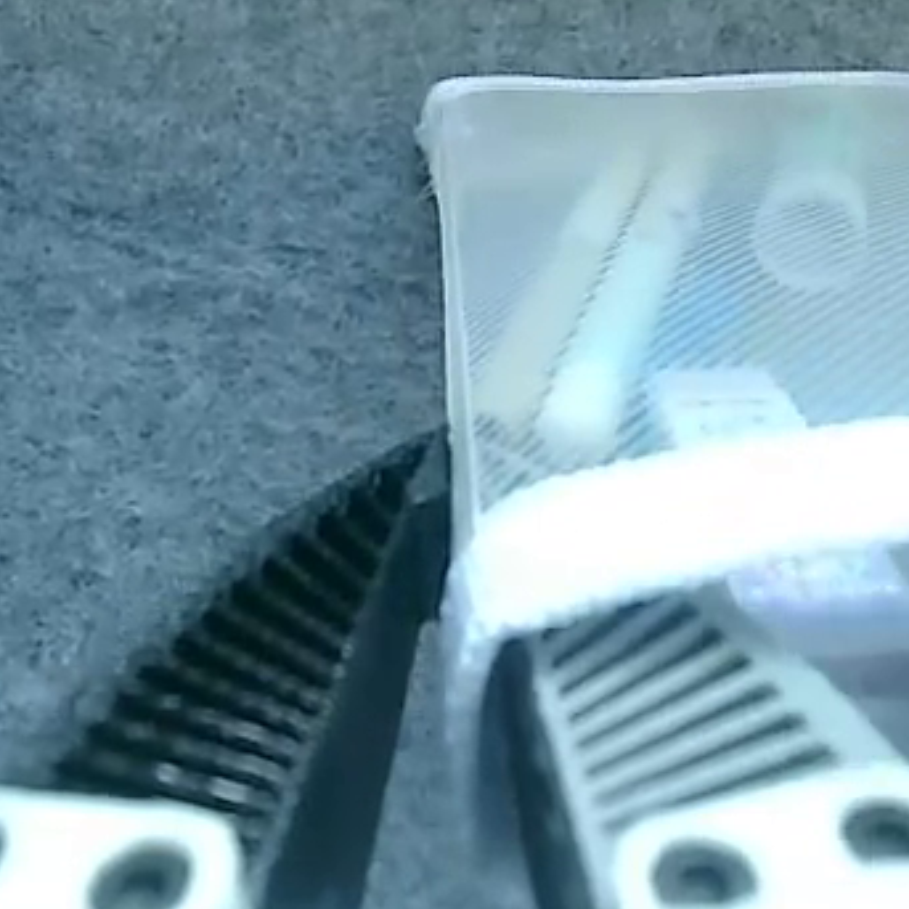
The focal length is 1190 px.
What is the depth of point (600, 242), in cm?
26.4
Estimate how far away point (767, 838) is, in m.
0.073
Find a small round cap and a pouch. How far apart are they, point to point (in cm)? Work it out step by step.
Small round cap: pixel (809, 221), depth: about 26.8 cm
Pouch: pixel (889, 292), depth: about 25.9 cm
Difference across the image: about 2.2 cm
Depth difference = 26.8 - 25.9 = 0.9 cm
Total distance = sqrt(difference across the image^2 + depth difference^2) = sqrt(2.2^2 + 0.9^2) = 2.4 cm
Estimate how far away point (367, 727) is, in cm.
10.4
